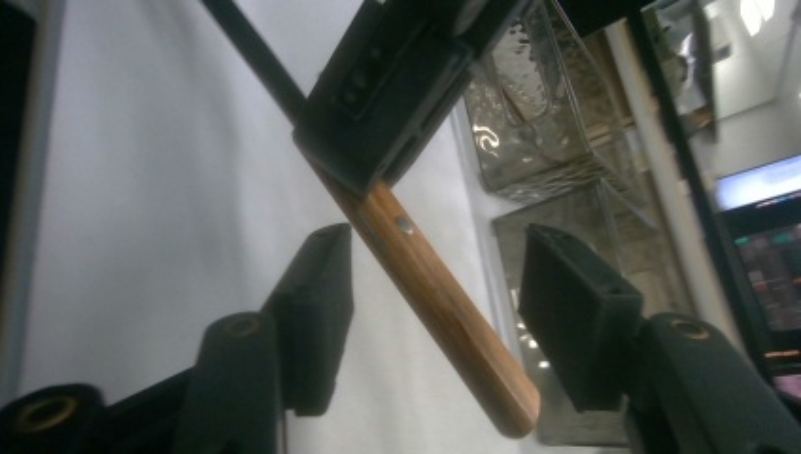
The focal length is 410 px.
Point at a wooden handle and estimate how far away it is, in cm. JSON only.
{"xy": [488, 367], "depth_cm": 10.1}
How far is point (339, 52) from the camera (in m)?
0.09
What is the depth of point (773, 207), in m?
1.45
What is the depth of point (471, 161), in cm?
29.7
